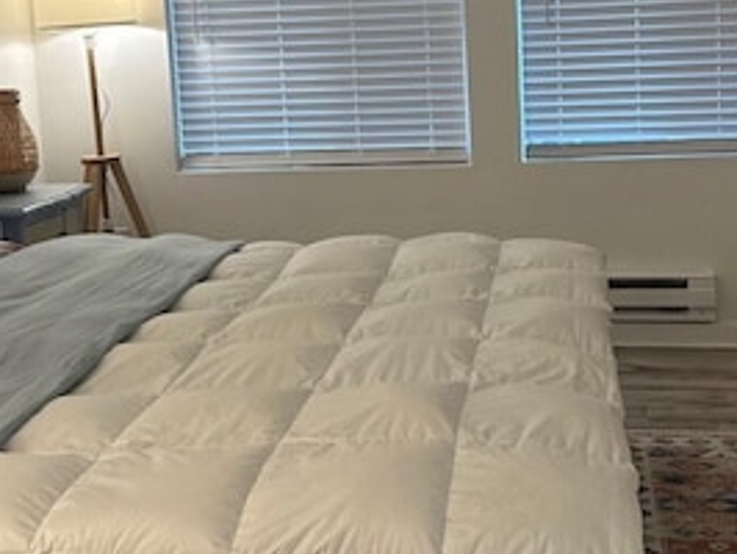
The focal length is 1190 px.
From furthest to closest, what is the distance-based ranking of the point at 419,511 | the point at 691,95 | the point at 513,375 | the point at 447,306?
the point at 691,95
the point at 447,306
the point at 513,375
the point at 419,511

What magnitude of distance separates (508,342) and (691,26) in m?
2.42

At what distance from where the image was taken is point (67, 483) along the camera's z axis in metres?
1.96

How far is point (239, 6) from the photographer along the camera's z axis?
15.5 ft

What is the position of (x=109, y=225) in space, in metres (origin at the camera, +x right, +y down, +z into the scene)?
(-1.03, -0.21, 4.78)

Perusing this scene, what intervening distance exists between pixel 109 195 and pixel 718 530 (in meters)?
2.86

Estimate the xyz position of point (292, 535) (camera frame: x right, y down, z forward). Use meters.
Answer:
(-0.11, 0.37, 1.78)

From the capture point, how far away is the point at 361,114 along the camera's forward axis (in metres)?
4.76

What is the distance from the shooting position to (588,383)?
2.26m

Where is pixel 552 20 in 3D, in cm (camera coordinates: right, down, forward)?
(71, -98, 449)

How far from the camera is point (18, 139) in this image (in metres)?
4.16

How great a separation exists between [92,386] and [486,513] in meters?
0.93

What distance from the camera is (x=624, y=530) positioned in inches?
69.5

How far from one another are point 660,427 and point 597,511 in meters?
2.05

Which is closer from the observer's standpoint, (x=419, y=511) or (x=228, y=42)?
(x=419, y=511)

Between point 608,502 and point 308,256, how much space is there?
1587 mm

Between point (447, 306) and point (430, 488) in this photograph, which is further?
point (447, 306)

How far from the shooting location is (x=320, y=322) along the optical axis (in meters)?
2.62

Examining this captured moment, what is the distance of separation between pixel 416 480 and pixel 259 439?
13.0 inches

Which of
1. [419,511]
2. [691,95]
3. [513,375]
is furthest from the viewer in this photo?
[691,95]

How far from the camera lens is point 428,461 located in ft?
6.35

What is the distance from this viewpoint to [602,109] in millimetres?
4554

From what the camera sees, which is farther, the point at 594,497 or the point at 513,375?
the point at 513,375
